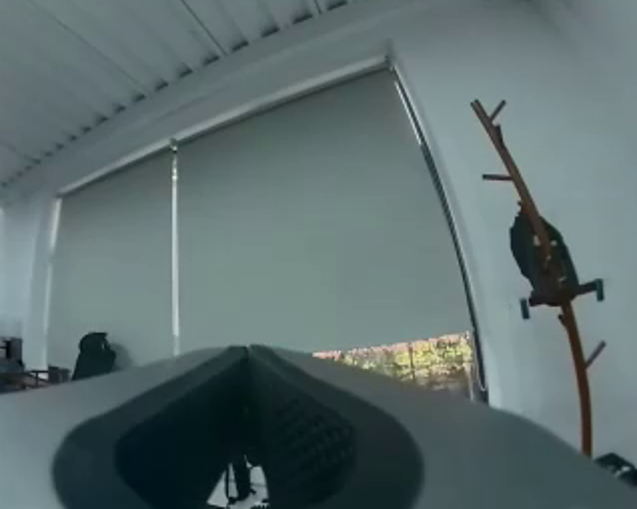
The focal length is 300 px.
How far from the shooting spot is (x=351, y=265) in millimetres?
1608

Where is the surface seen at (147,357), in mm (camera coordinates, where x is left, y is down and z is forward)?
(1104, 739, 1807)

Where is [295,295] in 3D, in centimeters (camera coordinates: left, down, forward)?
(12.0, 22.3, 165.2)

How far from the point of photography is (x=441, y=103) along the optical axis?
55.97 inches

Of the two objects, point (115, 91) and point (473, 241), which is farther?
point (115, 91)

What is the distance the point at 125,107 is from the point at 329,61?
1650mm

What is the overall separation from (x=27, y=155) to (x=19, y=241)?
3.049 feet

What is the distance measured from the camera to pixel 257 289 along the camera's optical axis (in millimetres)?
1706

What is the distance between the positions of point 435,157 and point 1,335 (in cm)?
393.1

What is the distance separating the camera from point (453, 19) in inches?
57.13

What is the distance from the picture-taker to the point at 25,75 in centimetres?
121.7

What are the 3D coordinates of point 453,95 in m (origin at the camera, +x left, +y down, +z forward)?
(-0.731, -0.778, 1.411)

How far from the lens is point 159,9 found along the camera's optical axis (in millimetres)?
1218

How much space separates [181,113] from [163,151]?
366 millimetres

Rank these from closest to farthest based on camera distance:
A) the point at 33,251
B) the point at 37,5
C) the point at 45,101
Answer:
the point at 37,5, the point at 45,101, the point at 33,251

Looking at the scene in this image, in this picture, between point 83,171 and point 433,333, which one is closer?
point 433,333

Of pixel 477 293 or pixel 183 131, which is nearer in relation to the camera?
pixel 477 293

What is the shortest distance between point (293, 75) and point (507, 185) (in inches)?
54.43

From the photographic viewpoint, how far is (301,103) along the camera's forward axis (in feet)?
5.938

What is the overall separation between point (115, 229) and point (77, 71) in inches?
49.99

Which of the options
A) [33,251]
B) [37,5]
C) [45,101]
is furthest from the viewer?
[33,251]

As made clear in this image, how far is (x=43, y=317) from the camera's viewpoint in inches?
81.37

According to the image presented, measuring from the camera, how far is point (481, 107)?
0.953 m
